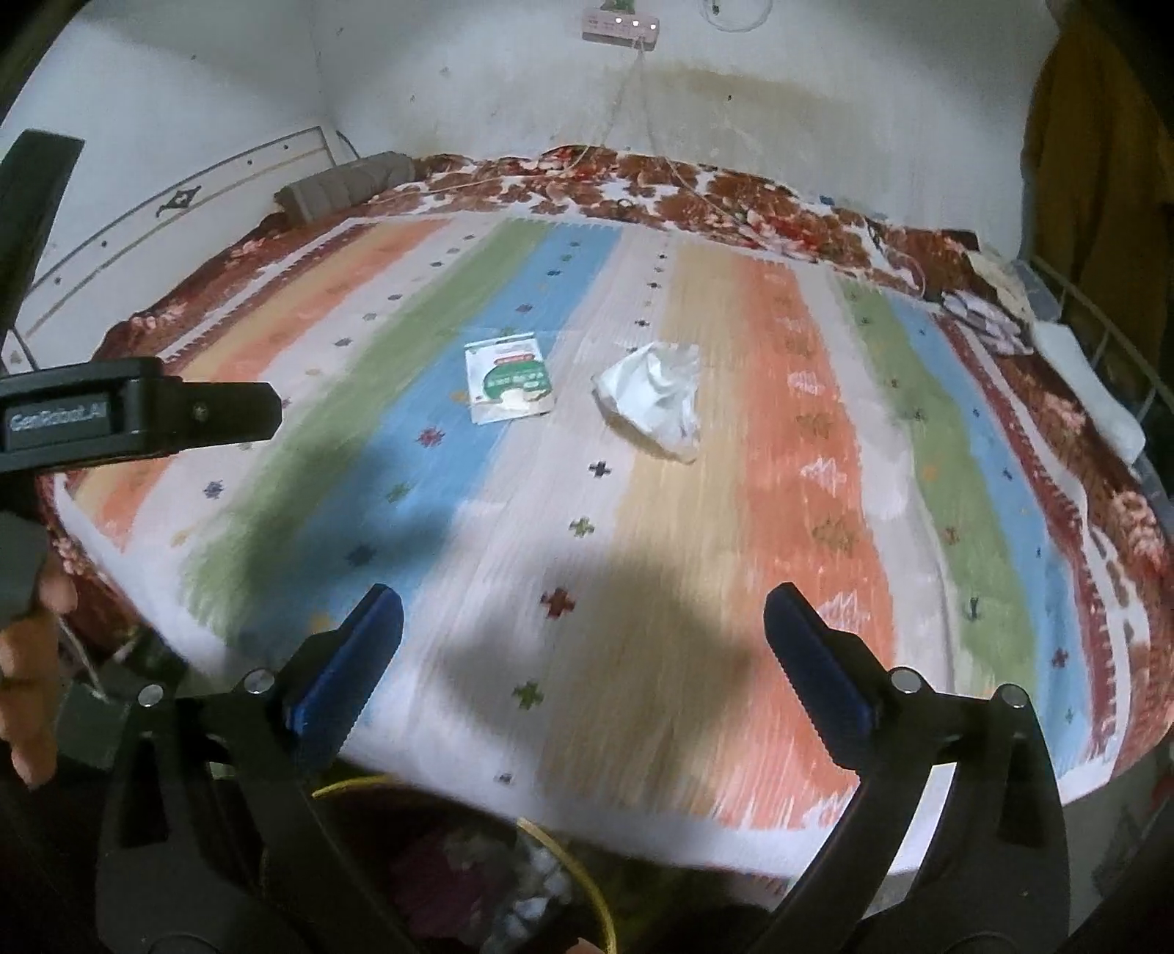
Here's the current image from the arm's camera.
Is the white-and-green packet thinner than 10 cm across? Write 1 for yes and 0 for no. 1
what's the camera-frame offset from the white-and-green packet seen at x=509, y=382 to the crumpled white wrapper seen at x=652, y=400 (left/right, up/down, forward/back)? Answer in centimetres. right by 11.4 cm, down by 2.3 cm, back by 5.2 cm
